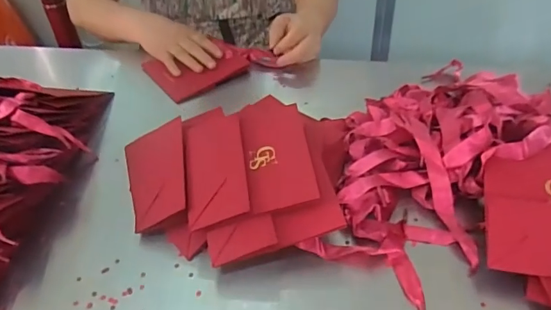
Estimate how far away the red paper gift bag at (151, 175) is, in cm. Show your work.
Edge pixels: (179, 117), (136, 232)
Actual size ≈ 14.6 cm
Apparent size = √((179 - 136)² + (232 - 117)²) = 123 px
Focal length ≈ 440 px
Depth = focal length × actual size / apparent size = 440 × 14.6 / 123 = 52.2 cm
